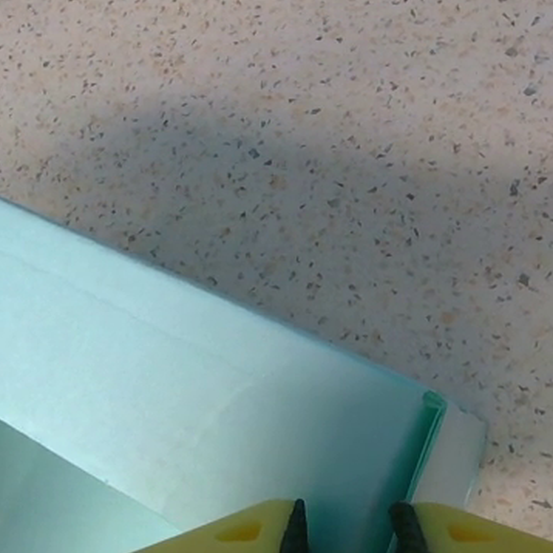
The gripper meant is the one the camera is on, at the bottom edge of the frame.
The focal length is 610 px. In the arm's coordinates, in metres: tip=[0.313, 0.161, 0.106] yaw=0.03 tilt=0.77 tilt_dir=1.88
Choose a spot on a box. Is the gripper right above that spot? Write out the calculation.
Box: at (158, 380)
Going straight down, the gripper lands at: (356, 532)
Gap right in the picture: about -0.036 m
Gap up in the picture: about 0.025 m
Picture right, in the arm's axes = (cos(yaw), sin(yaw)) = (cos(0.03), sin(0.03)) = (1.000, 0.030)
Picture up, in the arm's axes = (-sin(yaw), cos(yaw)) = (-0.030, 1.000)
Move = gap right * picture right + gap up * picture up = -0.036 * (1.000, 0.030) + 0.025 * (-0.030, 1.000) = (-0.037, 0.024) m
Goal = tip + move = (0.313, 0.161) + (-0.037, 0.024) = (0.276, 0.185) m
Length of the move = sqrt((-0.037)^2 + 0.024^2) = 0.044 m
Lined up (within 0.02 m)? 0.044 >= 0.02, so no
